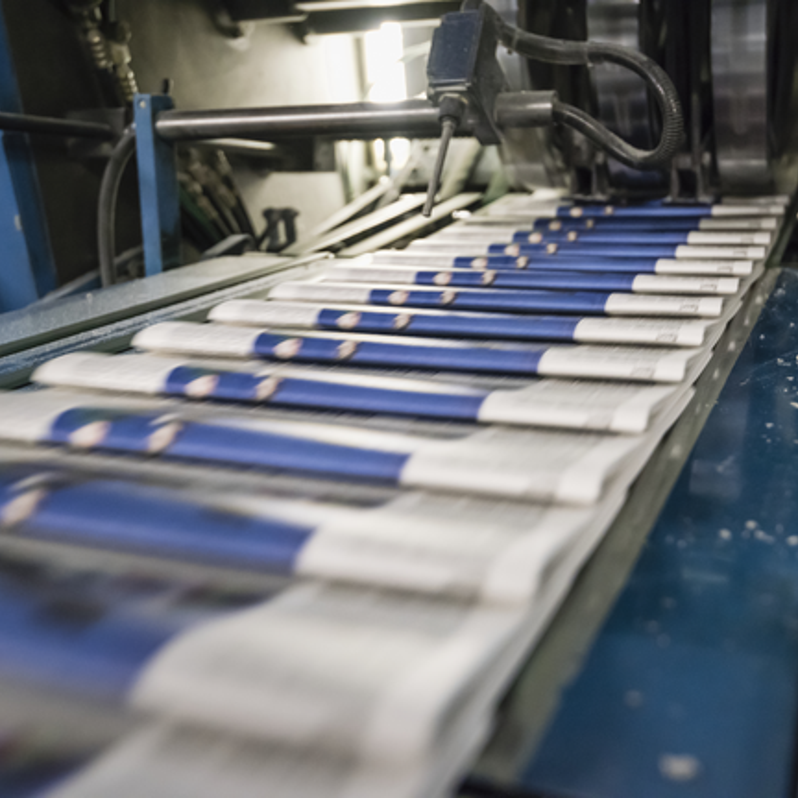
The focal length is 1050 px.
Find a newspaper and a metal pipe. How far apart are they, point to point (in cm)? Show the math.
Newspaper: pixel (178, 518), depth ≈ 43.8 cm
Metal pipe: pixel (350, 119), depth ≈ 93.7 cm
Gap in the image plane ≈ 31.3 cm
Depth gap = 93.7 − 43.8 = 49.9 cm
Distance = √(gap in the image plane² + depth gap²) = √(31.3² + 49.9²) = 58.9 cm
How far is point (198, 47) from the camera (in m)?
1.40
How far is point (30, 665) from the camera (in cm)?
37.7
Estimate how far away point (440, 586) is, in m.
0.39
